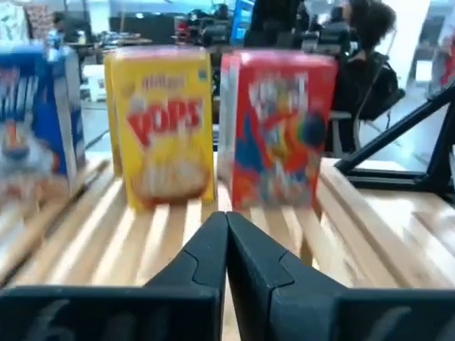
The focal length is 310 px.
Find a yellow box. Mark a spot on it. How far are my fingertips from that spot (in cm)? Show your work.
Where the fingertips would meet: at (228, 226), depth ~ 11.0 cm
Yellow box: at (161, 75), depth ~ 22.6 cm
Forward = object depth - fingertip depth = 22.6 - 11.0 = 11.6 cm
Right of the fingertips ~ -3.8 cm
Down from the fingertips ~ -9.1 cm
Total distance = sqrt(forward**2 + right**2 + down**2) = sqrt(11.6**2 + (-3.8)**2 + (-9.1)**2) = 15.2 cm
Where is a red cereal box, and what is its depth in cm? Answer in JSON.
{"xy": [277, 81], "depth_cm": 21.9}
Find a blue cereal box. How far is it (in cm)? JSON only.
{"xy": [5, 76], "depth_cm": 22.9}
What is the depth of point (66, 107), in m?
0.27
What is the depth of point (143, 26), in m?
4.87
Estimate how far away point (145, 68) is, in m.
0.22
